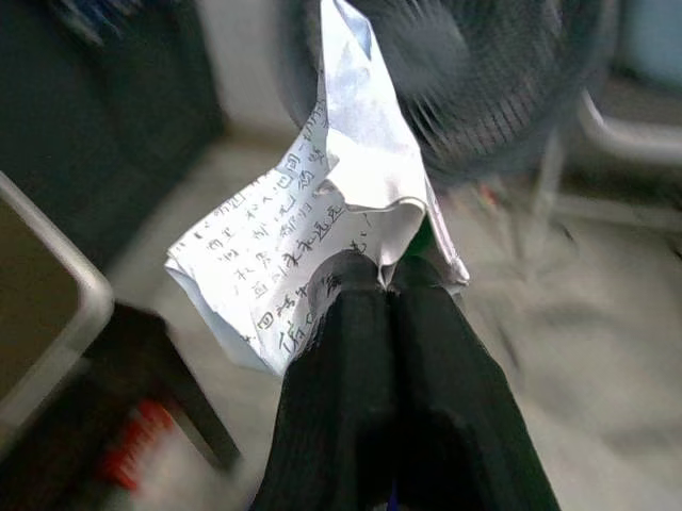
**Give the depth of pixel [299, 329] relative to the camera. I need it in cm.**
roughly 11.6 cm

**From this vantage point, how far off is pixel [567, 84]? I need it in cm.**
roughly 33.4 cm

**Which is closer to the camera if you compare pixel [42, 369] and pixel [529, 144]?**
pixel [42, 369]

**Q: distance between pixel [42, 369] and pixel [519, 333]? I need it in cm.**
roughly 85.8 cm

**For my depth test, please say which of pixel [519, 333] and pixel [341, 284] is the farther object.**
pixel [519, 333]

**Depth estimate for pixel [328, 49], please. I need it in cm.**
roughly 10.4 cm

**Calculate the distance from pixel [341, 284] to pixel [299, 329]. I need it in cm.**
roughly 4.3 cm

